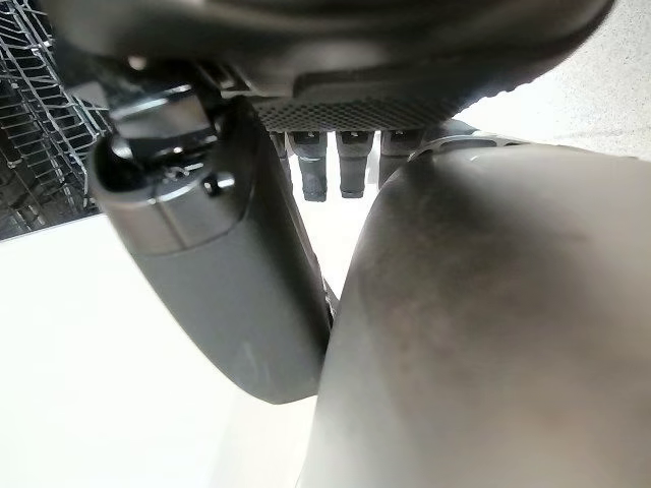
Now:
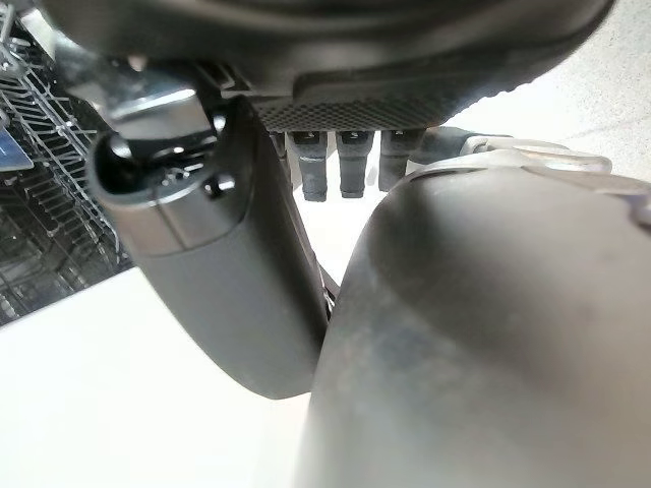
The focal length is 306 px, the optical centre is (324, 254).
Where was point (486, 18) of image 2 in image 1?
on the gripper
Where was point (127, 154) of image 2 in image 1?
on the gripper
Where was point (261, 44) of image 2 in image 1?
on the gripper
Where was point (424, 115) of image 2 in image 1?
on the gripper
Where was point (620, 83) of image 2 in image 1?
[628, 105]
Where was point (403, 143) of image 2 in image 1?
on the gripper
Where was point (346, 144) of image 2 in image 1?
on the gripper
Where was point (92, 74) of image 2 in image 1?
on the gripper
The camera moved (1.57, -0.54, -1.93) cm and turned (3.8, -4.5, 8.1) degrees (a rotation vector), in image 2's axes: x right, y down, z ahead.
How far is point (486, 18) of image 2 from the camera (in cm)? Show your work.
Same point in image 1: it moves with the camera, so can't triangulate
Depth by eye ~ 4.1 cm
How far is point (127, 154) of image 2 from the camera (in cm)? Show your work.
Same point in image 1: it moves with the camera, so can't triangulate
Depth by eye ~ 5.2 cm
